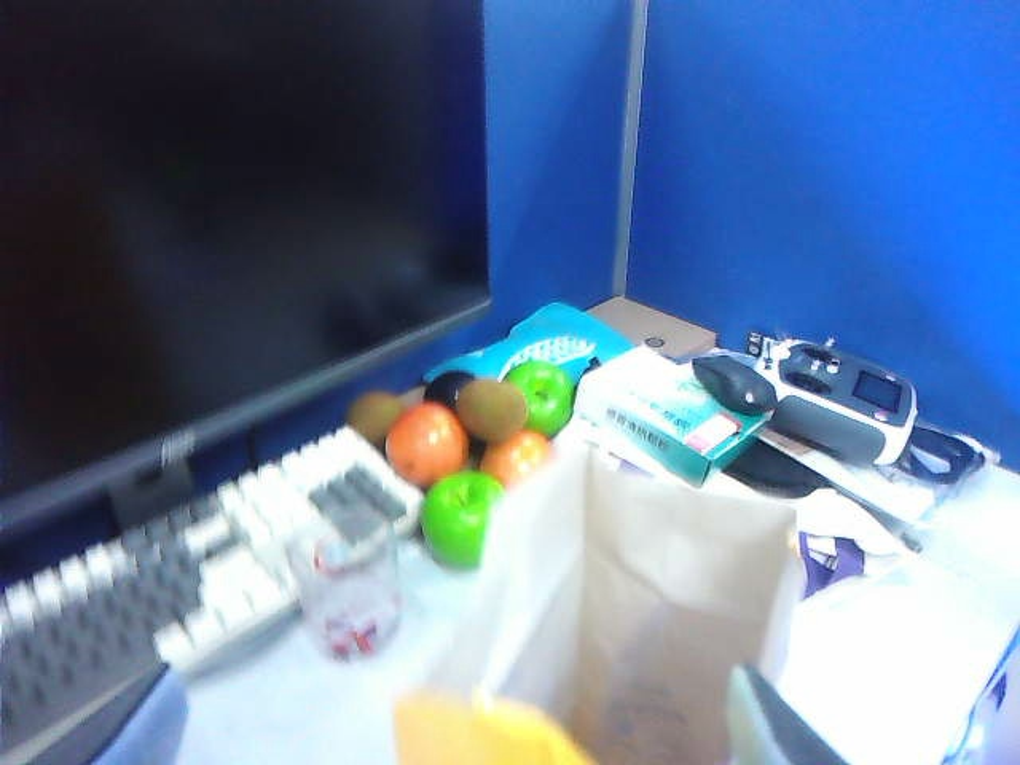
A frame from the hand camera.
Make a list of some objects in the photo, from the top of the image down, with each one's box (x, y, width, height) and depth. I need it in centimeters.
- black monitor: [0, 0, 488, 532]; 47.6 cm
- blue plastic package: [424, 303, 209, 79]; 88.2 cm
- gray electronic device: [755, 338, 161, 127]; 69.1 cm
- white and green box: [574, 347, 193, 139]; 67.2 cm
- black computer mouse: [692, 355, 86, 59]; 67.4 cm
- green apple: [505, 360, 70, 77]; 71.7 cm
- brown kiwi: [456, 378, 72, 65]; 65.9 cm
- brown kiwi: [346, 390, 59, 59]; 72.9 cm
- red apple: [386, 402, 83, 86]; 65.9 cm
- white keyboard: [0, 427, 422, 246]; 58.7 cm
- white paper bag: [432, 446, 366, 319]; 37.0 cm
- green apple: [421, 470, 83, 97]; 61.6 cm
- clear plastic cup: [287, 505, 115, 155]; 52.9 cm
- yellow object: [394, 693, 200, 72]; 23.2 cm

